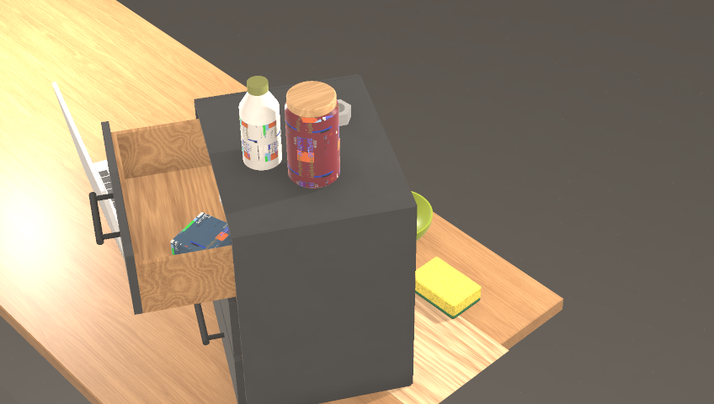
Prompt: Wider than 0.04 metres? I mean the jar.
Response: Yep.

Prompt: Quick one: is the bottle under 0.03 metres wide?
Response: Nope.

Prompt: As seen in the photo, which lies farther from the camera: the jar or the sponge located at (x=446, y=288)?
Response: The sponge.

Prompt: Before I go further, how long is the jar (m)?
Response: 0.15 metres.

